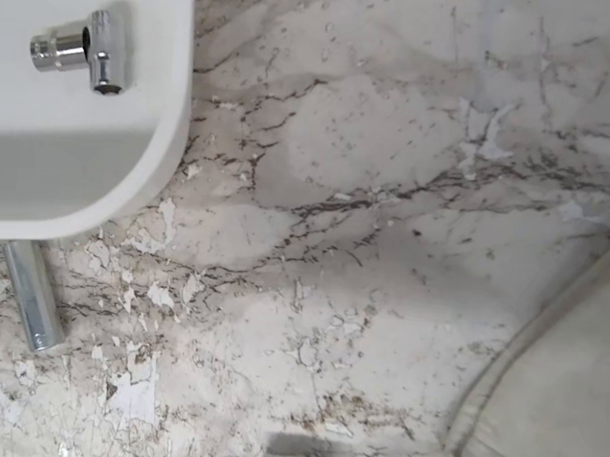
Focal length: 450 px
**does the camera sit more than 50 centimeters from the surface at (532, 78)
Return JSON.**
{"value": false}

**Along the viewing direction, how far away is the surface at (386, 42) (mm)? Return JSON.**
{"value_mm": 208}

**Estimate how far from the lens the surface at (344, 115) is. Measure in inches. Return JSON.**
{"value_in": 8.1}

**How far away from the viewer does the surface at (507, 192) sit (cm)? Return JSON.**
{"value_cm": 20.9}

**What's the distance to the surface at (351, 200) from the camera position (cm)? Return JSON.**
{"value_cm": 20.4}

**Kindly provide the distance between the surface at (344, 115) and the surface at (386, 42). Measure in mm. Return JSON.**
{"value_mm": 31}

